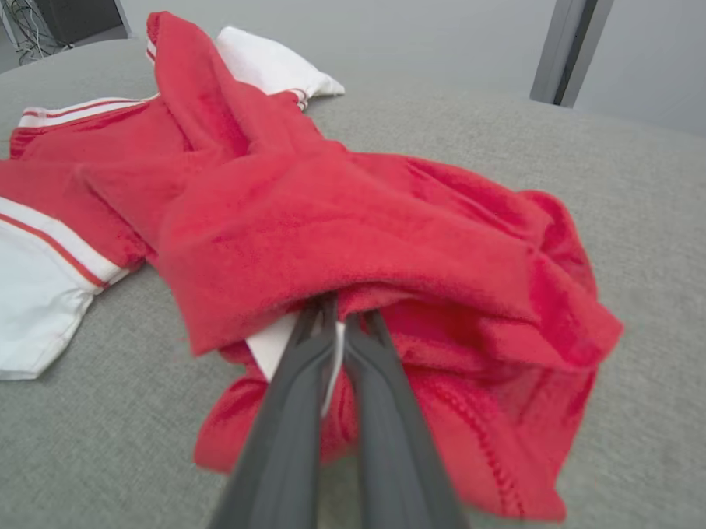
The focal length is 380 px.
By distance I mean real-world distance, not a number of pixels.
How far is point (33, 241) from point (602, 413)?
0.859 ft

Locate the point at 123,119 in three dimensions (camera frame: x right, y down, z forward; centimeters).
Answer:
(-16.3, -10.3, 26.4)

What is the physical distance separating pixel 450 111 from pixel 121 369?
0.27 meters

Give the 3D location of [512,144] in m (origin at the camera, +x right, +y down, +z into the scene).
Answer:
(0.104, -0.078, 0.250)

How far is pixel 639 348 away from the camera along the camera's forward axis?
0.471ft

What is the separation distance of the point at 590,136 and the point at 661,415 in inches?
8.04

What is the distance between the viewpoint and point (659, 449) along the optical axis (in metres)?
0.12

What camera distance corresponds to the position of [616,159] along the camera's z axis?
0.24 m

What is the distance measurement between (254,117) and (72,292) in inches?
4.84

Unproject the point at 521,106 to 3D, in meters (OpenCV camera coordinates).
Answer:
(0.134, -0.125, 0.304)

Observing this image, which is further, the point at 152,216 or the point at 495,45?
the point at 495,45

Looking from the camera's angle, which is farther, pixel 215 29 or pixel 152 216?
pixel 215 29

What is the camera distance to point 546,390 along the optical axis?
0.401 ft

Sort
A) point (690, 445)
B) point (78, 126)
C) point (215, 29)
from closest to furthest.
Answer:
point (690, 445) < point (78, 126) < point (215, 29)

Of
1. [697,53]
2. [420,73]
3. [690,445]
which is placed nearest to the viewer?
[690,445]

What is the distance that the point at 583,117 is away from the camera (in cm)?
29.2

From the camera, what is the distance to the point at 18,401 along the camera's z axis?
0.14m

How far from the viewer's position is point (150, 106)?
0.27 m

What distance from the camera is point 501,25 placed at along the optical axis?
0.53 metres

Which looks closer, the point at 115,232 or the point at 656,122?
the point at 115,232

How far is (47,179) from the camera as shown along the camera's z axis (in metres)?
0.21

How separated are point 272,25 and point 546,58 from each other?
0.49 meters

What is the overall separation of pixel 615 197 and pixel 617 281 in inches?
2.63
